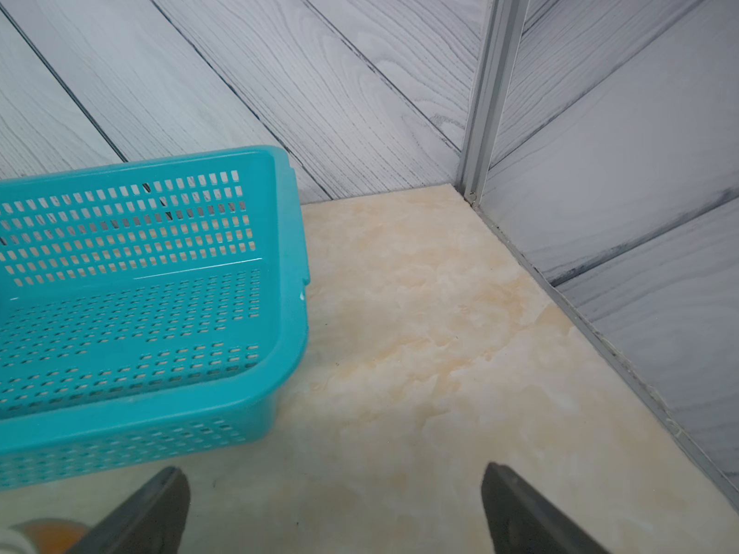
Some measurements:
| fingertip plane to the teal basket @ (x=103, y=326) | 0.182 meters |
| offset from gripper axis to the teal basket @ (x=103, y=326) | 0.218 meters to the left, 0.065 meters down |
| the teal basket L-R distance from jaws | 0.218 meters to the left |
